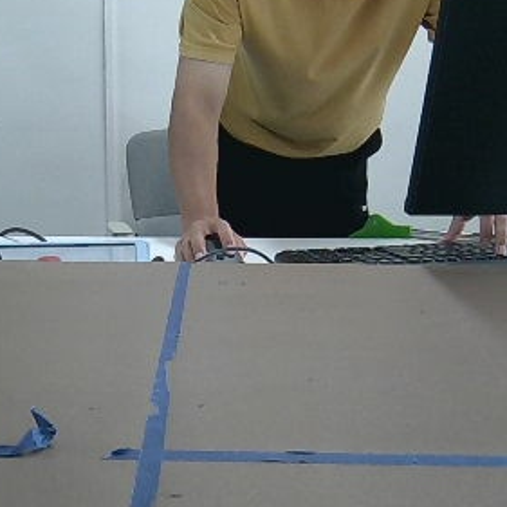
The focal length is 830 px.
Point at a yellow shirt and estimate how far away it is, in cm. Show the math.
Position in the image: (313, 40)
Endpoints: (181, 36), (414, 36)
Size in the image = 414 - 181 = 233 px
True size ≈ 41.4 cm
Depth = focal length * true size / size in the image = 830 * 41.4 / 233 = 147.5 cm
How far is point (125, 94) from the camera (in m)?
2.527
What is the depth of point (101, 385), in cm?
44.9
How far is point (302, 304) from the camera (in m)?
0.610
